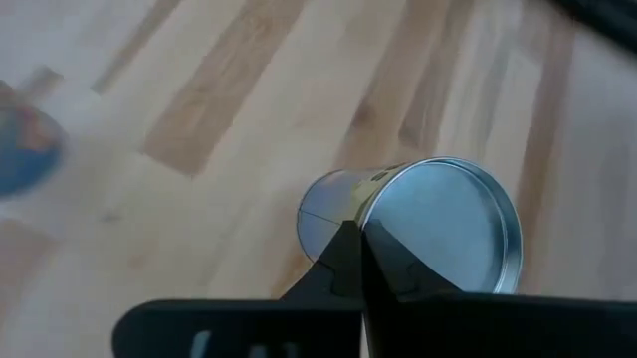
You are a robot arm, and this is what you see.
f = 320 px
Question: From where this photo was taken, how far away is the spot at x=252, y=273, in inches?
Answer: about 9.1 inches

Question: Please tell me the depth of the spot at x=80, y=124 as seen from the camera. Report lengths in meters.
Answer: about 0.229 meters

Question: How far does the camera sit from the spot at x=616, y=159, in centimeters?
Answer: about 35.9 centimeters

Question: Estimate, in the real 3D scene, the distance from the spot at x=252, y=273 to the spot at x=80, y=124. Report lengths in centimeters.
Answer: about 16.4 centimeters

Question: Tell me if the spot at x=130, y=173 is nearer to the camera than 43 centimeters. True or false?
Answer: true

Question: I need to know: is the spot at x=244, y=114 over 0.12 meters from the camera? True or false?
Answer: true

